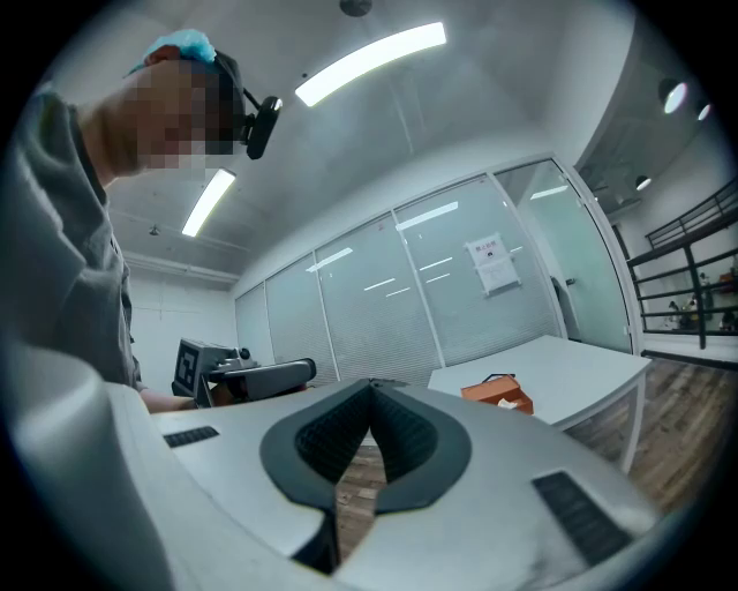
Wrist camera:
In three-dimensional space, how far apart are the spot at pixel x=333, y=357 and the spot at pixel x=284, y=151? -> 281cm
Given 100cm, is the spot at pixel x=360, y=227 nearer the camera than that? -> no
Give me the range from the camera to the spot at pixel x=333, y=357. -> 185cm
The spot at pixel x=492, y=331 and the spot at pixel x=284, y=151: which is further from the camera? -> the spot at pixel x=284, y=151
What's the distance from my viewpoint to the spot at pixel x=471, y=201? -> 145cm
